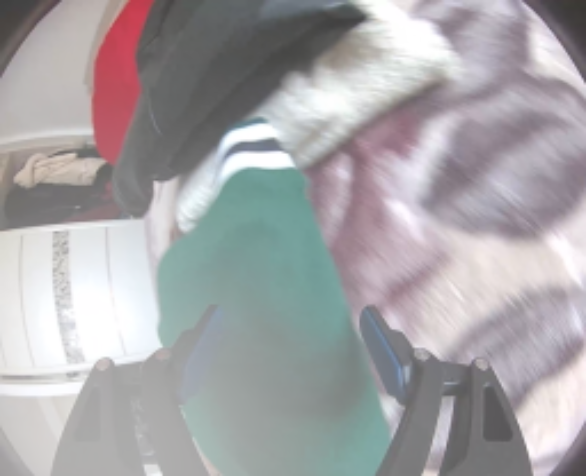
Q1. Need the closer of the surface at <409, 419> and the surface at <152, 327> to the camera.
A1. That would be the surface at <409, 419>.

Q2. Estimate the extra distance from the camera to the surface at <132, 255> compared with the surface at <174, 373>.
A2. Roughly 122.4 centimetres.

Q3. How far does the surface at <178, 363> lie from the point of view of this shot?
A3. Looks like 6.8 centimetres.

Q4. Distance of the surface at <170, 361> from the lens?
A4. About 6.7 centimetres.

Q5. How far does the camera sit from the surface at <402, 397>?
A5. 6.1 centimetres or so.

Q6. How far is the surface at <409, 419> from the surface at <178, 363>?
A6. 7.8 centimetres or so.

